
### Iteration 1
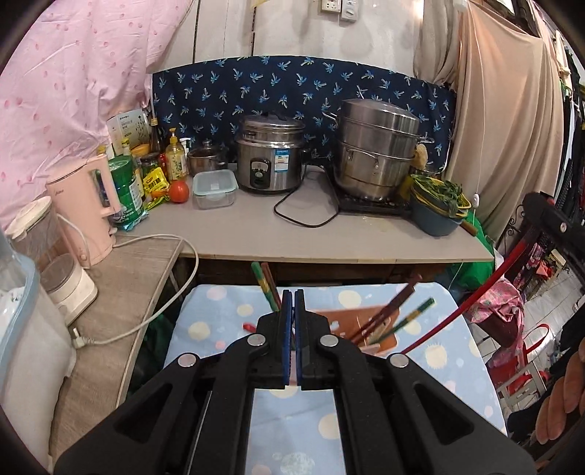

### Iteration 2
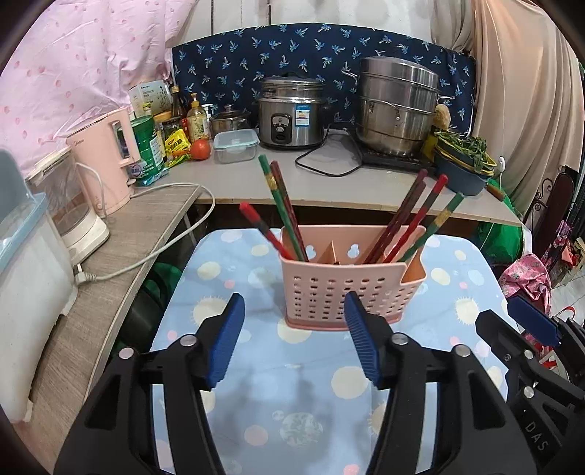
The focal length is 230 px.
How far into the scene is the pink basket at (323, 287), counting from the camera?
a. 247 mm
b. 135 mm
a
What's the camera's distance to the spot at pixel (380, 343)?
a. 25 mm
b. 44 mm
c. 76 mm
c
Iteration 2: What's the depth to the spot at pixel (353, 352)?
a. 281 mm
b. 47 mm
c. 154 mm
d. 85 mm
a
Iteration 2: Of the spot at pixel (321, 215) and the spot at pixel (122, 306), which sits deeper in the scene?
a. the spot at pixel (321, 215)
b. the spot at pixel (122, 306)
a
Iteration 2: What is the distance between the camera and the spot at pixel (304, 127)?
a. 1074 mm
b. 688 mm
b
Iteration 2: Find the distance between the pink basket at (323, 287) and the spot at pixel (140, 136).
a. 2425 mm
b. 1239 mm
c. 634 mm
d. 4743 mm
c
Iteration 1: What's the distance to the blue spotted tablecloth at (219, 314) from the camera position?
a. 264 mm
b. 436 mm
b
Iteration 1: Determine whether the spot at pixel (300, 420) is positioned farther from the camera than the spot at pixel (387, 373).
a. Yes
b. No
a
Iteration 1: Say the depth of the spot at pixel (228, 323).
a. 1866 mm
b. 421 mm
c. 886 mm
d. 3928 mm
b
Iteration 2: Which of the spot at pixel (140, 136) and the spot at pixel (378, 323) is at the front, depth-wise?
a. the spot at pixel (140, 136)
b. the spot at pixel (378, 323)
b
